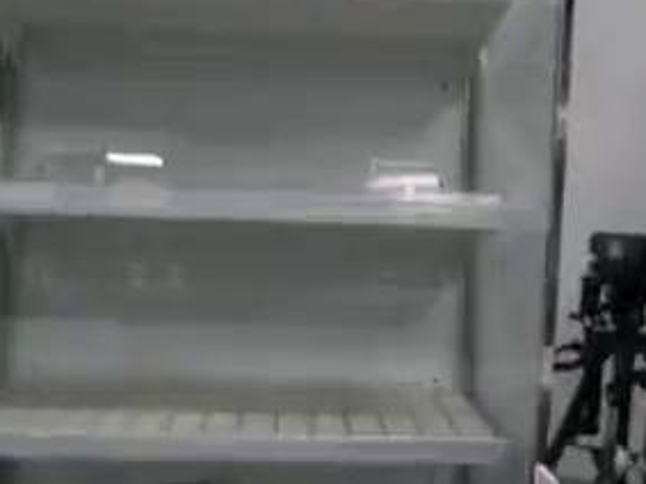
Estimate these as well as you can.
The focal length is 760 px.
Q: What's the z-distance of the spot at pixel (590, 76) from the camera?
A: 175 centimeters
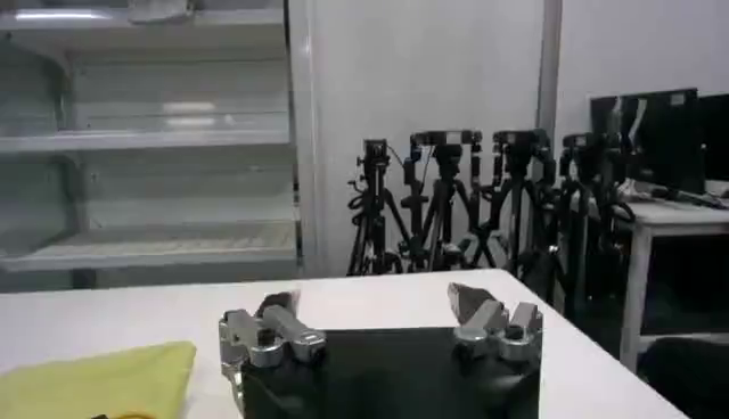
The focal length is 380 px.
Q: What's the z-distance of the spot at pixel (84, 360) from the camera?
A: 49 centimeters
